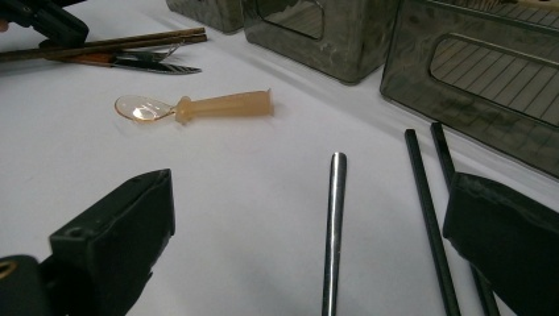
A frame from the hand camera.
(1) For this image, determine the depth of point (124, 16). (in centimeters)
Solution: 41.3cm
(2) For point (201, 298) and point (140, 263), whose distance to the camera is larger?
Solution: Point (201, 298)
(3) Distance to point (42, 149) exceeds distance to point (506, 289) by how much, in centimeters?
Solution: 16.4cm
